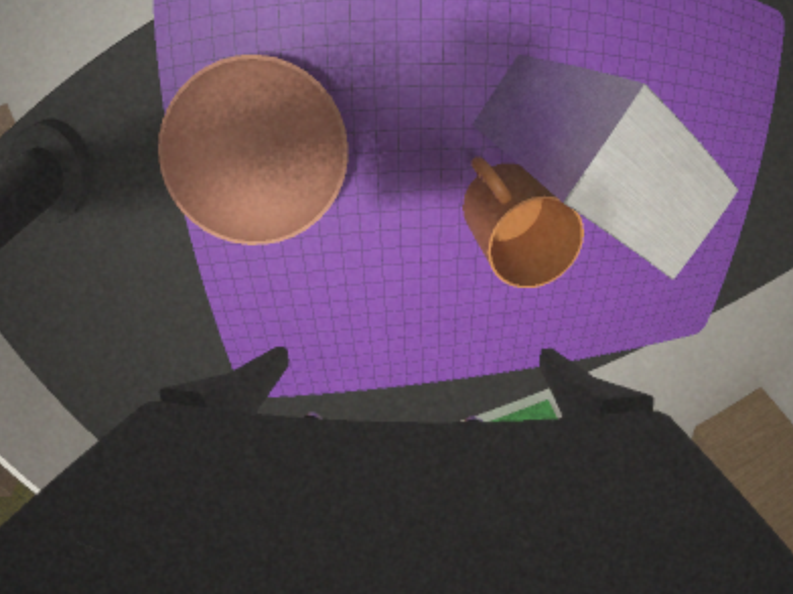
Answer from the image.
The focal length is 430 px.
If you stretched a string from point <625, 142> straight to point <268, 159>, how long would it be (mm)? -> 251
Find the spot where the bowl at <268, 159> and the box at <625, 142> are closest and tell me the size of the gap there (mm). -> 96
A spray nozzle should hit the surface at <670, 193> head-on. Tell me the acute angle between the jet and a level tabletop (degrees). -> 90
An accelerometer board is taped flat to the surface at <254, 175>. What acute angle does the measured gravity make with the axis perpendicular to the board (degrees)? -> 0
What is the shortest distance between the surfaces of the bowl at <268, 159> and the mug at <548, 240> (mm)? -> 89
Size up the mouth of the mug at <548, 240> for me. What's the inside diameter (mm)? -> 71
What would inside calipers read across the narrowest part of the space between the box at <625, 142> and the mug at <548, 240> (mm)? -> 5
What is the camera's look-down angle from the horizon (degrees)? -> 55
